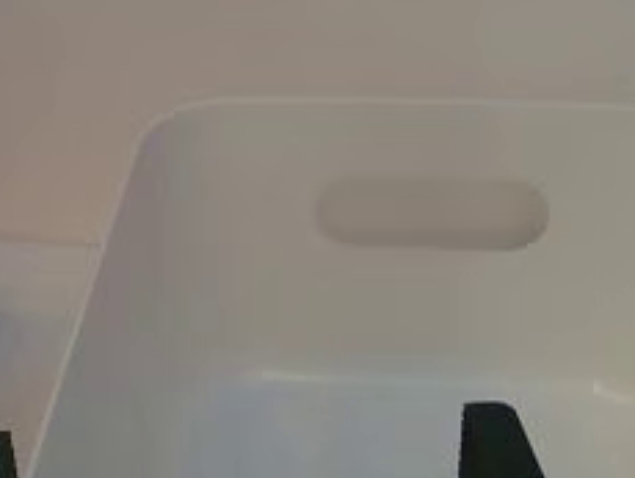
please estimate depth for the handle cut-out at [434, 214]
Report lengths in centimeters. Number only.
37.1
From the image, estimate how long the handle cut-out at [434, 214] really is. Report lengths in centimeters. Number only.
7.7
